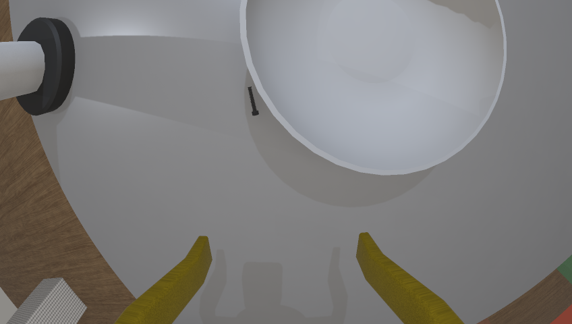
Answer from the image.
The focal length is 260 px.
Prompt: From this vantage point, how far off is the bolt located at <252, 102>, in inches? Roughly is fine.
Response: 7 in

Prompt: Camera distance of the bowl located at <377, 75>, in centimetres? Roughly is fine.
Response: 16 cm

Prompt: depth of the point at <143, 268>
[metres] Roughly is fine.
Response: 0.22 m

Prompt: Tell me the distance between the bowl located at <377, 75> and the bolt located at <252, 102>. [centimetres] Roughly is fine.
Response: 9 cm

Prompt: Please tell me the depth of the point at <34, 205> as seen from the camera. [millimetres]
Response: 1094 mm

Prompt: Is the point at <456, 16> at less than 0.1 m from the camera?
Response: No

